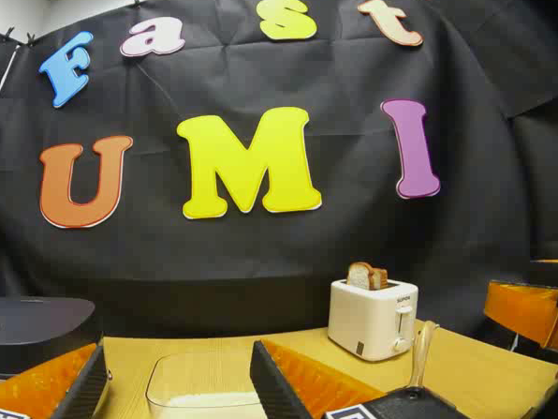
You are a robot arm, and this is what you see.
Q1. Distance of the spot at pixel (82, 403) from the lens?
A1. 7.3 centimetres

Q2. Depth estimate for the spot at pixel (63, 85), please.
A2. 70.6 centimetres

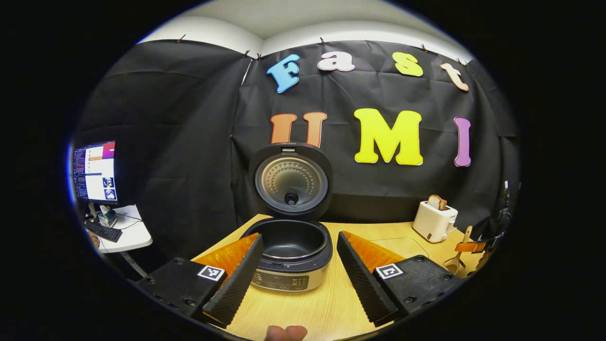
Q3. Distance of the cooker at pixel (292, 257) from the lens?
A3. 23.5 centimetres

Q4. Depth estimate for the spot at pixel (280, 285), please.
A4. 21.1 centimetres

